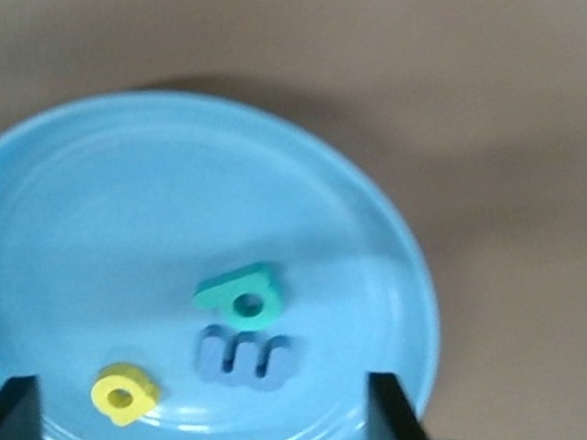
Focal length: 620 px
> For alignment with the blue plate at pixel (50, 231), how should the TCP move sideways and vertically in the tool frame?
To center the blue plate at pixel (50, 231) on the tool axis, the gripper moves 6.5 centimeters left and 2.7 centimeters up.
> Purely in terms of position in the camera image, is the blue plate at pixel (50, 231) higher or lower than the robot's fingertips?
The blue plate at pixel (50, 231) is higher in the camera image.
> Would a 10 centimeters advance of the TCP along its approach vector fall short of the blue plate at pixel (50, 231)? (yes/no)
No
